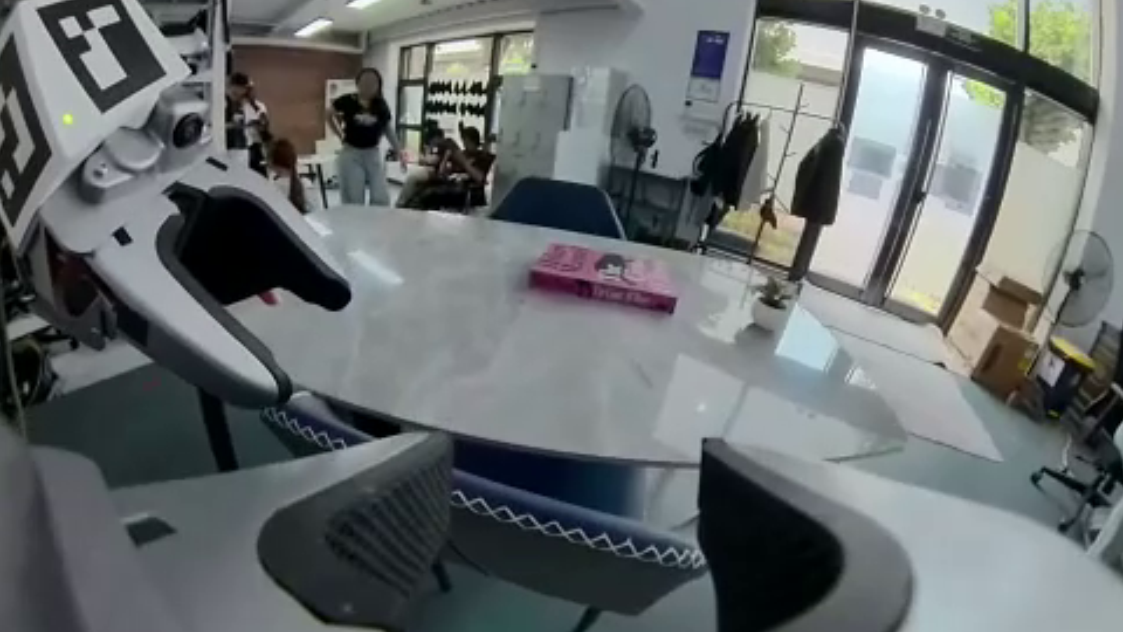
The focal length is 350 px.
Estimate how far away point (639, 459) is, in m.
0.30
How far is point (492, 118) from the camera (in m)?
4.80
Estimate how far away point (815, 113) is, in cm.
274.2
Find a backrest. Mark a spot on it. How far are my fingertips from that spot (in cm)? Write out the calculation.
Where the fingertips would meet: at (554, 437), depth ≈ 10.7 cm
Backrest: at (539, 200), depth ≈ 110.0 cm
Ahead = object depth - fingertip depth = 110.0 - 10.7 = 99.3 cm
Right of the fingertips ≈ -11.0 cm
Down from the fingertips ≈ -27.8 cm
Total distance = √(ahead² + right² + down²) = √(99.3² + (-11.0)² + (-27.8)²) = 103.7 cm
